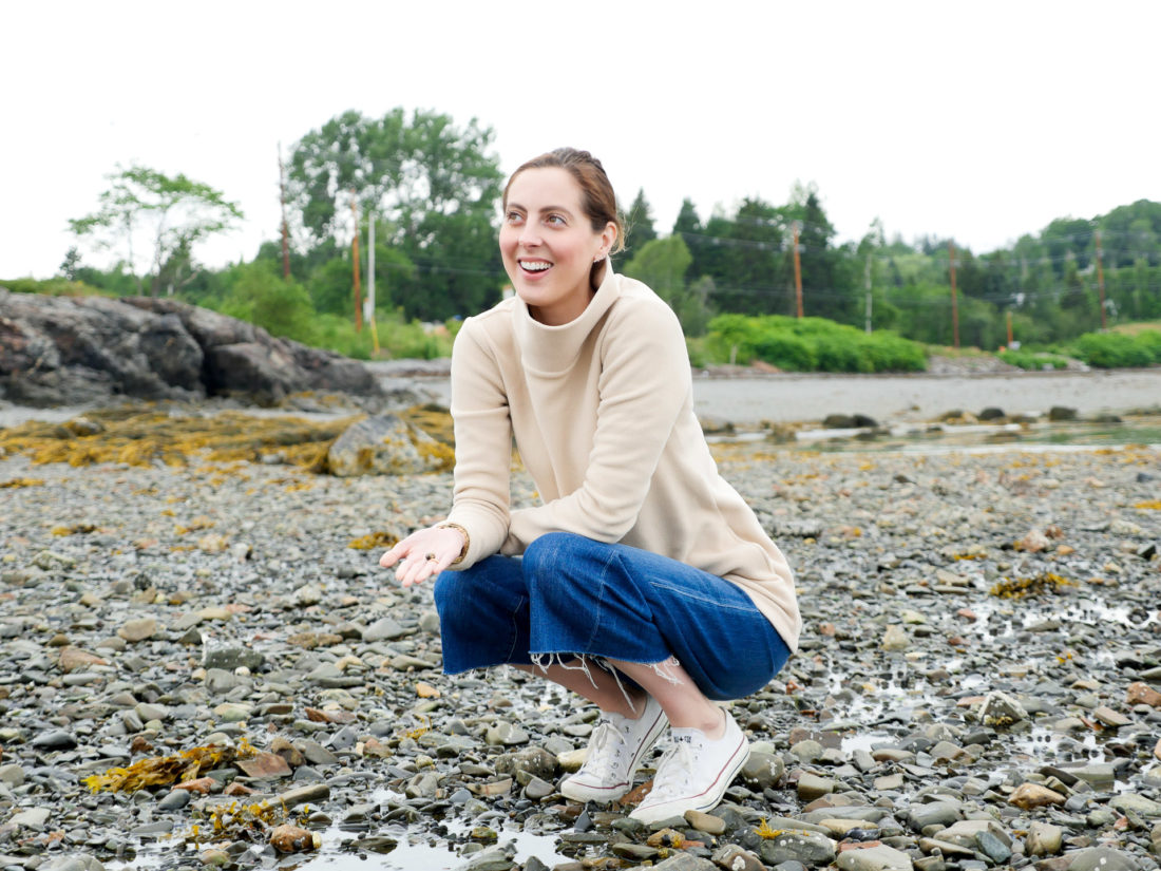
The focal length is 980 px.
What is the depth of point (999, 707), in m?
2.947
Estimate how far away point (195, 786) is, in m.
2.570
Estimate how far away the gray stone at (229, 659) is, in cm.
360.2
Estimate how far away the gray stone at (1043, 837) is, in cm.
209.4
